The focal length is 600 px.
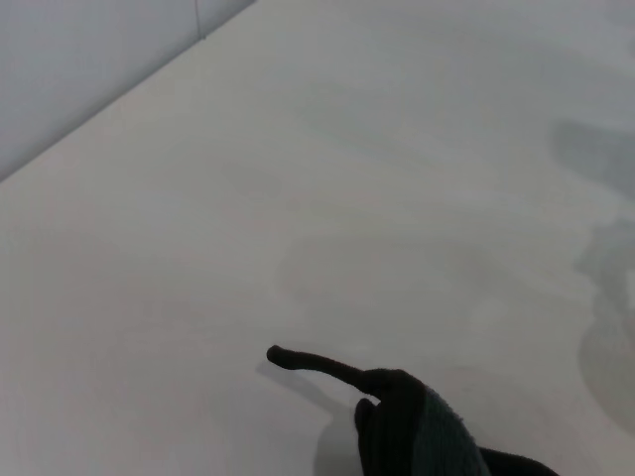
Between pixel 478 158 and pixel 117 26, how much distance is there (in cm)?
22.7

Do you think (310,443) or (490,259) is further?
(490,259)

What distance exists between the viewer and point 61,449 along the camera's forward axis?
22.6 cm

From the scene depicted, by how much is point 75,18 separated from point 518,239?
0.265m

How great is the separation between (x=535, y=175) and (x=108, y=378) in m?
0.253

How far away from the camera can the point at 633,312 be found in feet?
0.947

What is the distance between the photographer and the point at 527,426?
0.806 ft

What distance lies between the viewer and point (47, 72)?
32.9 centimetres

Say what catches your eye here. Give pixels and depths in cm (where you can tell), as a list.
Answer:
- table [297, 197]: 32.4 cm
- rag [417, 430]

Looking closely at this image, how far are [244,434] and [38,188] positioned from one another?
0.566ft

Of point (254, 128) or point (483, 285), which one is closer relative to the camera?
point (483, 285)

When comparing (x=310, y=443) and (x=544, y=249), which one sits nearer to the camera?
(x=310, y=443)

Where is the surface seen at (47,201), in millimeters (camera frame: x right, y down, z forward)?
(-133, -20, 309)

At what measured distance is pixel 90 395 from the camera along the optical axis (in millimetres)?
241

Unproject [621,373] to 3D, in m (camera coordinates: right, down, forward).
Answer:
(0.135, 0.058, 0.266)

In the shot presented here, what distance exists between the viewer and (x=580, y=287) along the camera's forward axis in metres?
0.297

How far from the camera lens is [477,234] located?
315mm

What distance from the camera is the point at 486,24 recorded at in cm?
46.3
